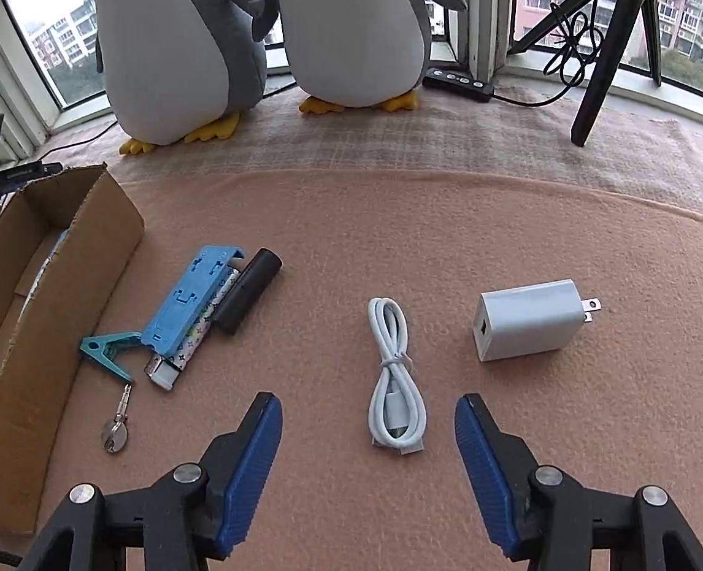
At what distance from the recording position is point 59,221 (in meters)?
0.28

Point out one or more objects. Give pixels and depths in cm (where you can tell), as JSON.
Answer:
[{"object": "cardboard box", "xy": [58, 270], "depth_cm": 18.1}, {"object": "blue stand", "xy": [188, 300], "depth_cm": 20.4}, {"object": "white charger", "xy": [528, 318], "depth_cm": 14.8}, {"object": "pink blanket", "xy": [626, 419], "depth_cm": 14.4}, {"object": "white cable", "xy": [394, 379]}]

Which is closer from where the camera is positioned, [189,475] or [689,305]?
[189,475]

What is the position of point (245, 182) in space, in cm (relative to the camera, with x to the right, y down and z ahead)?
(-8.2, -7.9, 27.6)

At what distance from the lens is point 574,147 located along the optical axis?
0.26 m

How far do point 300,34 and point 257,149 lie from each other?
0.346 ft

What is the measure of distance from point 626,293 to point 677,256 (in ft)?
0.21

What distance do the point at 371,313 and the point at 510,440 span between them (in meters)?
0.10

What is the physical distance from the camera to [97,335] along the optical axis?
22.0cm

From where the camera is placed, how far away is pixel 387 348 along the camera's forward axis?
0.558 feet

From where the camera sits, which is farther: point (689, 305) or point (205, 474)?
point (689, 305)

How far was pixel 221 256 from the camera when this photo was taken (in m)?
0.22

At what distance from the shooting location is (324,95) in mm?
301

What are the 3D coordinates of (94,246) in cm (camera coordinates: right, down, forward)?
(-17.3, -2.8, 21.2)

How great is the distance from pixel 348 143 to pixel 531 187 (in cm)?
14.3

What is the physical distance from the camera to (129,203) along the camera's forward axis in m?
0.24

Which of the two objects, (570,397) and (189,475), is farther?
(570,397)

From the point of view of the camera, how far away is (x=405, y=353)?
0.18 meters
